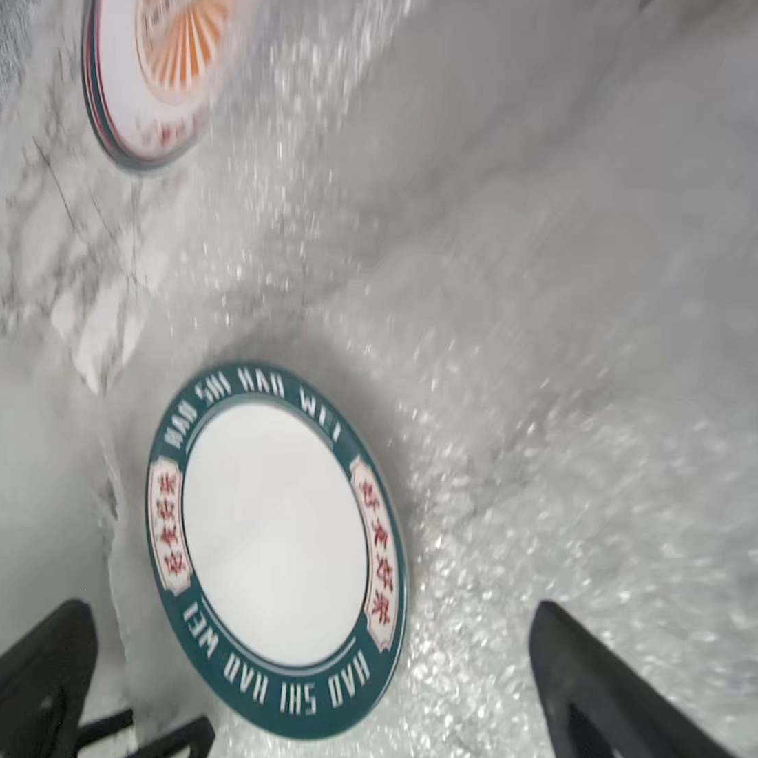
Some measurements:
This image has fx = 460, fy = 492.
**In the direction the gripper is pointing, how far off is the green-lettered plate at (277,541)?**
Around 5.0 in forward.

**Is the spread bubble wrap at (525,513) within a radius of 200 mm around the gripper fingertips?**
yes

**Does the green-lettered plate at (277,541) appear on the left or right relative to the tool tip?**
That's left.

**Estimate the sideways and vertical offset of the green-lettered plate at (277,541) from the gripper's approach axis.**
The gripper should go 0.8 in left and 4.1 in down.

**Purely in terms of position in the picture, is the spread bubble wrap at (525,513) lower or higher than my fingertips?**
The spread bubble wrap at (525,513) is higher in the picture.

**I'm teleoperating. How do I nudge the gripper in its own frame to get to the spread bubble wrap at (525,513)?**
Using the gripper's own axes, the move from the fingertips to the spread bubble wrap at (525,513) is 3.2 in right, 1.5 in down and 3.0 in forward.

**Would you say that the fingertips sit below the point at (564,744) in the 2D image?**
No.

